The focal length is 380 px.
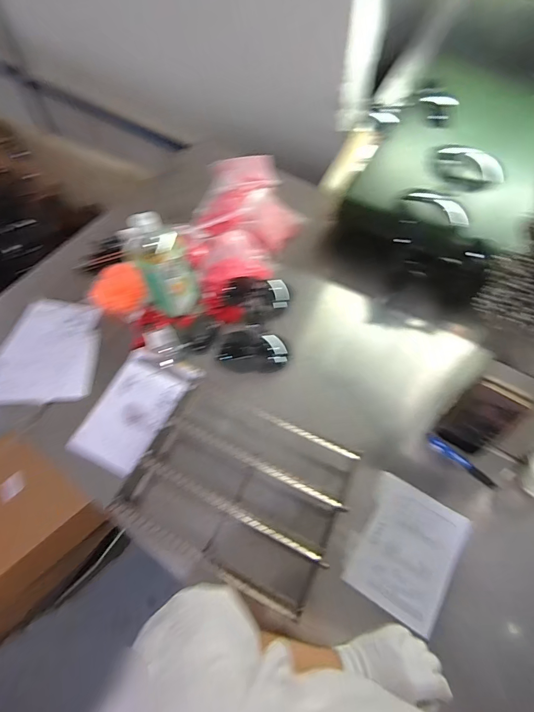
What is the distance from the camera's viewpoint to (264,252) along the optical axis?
0.848 m

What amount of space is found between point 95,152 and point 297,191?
0.805 m

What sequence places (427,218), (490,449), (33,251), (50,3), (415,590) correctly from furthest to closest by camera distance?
1. (50,3)
2. (33,251)
3. (427,218)
4. (490,449)
5. (415,590)

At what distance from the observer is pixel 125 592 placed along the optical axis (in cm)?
157.8

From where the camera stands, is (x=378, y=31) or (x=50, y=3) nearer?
(x=378, y=31)

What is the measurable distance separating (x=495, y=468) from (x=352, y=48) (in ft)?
3.147

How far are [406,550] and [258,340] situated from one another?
427mm

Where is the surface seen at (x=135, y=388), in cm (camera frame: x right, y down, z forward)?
(-24.5, 6.0, 70.8)

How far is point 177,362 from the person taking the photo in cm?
72.5

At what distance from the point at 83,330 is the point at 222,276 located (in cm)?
29.5

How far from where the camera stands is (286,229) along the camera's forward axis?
0.873 m

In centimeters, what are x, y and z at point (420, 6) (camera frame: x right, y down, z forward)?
(39.7, -90.4, 98.2)

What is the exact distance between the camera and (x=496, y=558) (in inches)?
28.88

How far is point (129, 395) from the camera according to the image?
702 mm

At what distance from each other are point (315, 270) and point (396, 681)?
79.6 centimetres

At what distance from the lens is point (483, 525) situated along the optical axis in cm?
74.8

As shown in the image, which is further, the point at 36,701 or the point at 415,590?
the point at 36,701

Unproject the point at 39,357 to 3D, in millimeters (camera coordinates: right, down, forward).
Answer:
(-446, 4, 746)

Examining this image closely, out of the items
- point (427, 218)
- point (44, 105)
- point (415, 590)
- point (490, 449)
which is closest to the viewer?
point (415, 590)

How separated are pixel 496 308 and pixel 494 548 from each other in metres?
0.566

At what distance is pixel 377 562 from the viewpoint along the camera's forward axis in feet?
1.834

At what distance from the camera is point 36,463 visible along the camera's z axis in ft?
2.776

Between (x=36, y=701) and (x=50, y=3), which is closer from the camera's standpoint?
(x=36, y=701)
